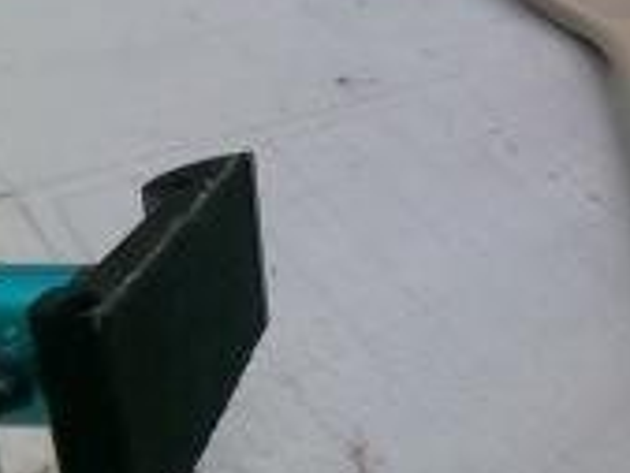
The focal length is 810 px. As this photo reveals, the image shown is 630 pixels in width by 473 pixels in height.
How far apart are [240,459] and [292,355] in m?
0.027

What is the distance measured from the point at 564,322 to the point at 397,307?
44 millimetres

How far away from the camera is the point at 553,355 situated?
0.194 metres

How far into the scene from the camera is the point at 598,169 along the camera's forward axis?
0.837 ft

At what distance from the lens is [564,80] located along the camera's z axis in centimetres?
29.4

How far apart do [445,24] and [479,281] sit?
140 mm

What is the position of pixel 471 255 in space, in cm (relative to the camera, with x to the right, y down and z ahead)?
(4.3, 0.5, 21.7)

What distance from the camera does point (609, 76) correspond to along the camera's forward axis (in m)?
0.304

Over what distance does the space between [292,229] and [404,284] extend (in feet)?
0.107

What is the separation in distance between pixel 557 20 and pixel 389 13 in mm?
75

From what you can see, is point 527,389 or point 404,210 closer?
point 527,389

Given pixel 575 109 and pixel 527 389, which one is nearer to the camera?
pixel 527 389

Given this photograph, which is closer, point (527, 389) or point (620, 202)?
point (527, 389)

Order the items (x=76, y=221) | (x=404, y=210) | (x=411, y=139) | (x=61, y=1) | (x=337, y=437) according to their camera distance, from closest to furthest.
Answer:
(x=337, y=437) < (x=76, y=221) < (x=404, y=210) < (x=411, y=139) < (x=61, y=1)

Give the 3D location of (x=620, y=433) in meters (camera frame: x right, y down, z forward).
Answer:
(0.070, 0.046, 0.180)

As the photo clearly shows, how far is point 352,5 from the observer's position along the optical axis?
0.309 meters

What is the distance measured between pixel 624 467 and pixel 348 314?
0.071 meters

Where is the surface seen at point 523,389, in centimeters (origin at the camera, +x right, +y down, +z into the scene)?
(4.9, 3.6, 18.6)

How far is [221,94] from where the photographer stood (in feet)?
0.825

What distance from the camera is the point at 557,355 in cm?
19.4

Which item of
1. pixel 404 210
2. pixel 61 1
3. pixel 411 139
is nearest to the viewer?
pixel 404 210

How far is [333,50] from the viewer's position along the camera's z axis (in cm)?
28.2

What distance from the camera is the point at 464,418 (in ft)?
0.584
